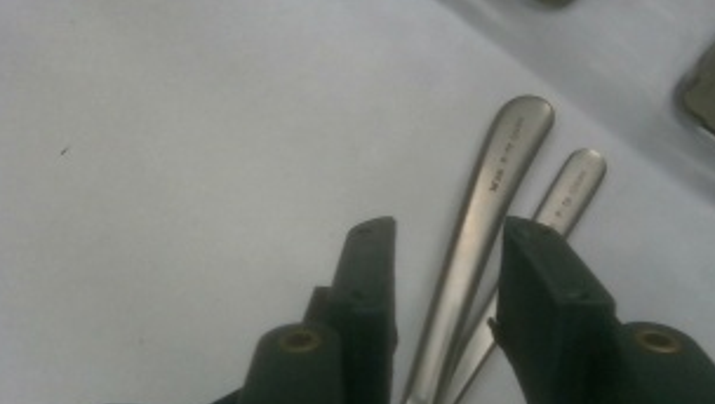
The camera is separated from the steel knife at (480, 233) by 16 cm.
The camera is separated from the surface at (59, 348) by 16 cm.
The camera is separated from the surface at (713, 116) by 16 cm.
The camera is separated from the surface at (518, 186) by 16 cm.
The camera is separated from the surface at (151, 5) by 20 cm.
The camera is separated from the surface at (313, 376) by 6 cm.
